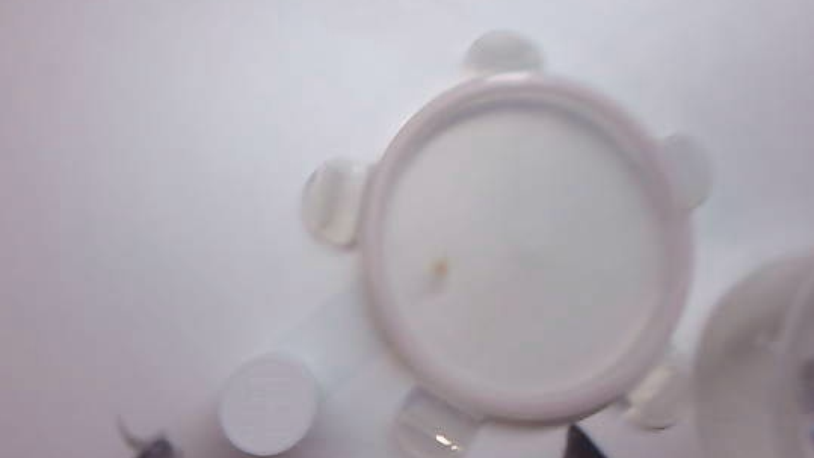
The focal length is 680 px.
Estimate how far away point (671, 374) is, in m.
0.322
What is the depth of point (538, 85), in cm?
33.4
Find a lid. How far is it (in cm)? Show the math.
Pixel: (524, 236)
Endpoints: (525, 74), (525, 419)
Size in the image = 419 - 74 = 345 px
Physical size ≈ 16.0 cm
Depth = focal length × physical size / size in the image = 680 × 16.0 / 345 = 31.5 cm
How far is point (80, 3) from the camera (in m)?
0.301
